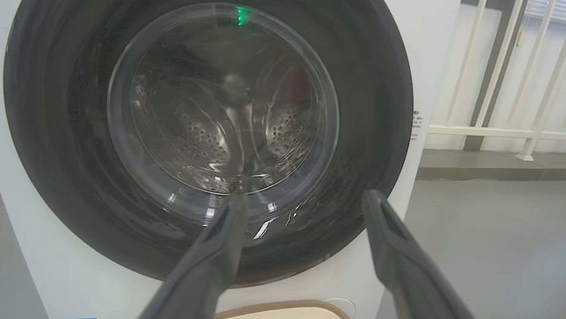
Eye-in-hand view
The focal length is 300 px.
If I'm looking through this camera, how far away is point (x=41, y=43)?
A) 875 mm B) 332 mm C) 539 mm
B
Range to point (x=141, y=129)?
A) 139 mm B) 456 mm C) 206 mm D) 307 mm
B
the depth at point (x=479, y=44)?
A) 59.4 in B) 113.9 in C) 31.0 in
A
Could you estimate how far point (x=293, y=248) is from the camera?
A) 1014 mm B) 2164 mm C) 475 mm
C
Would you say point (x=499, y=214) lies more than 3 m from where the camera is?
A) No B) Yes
A
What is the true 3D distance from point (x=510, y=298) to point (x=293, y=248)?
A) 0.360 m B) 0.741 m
B
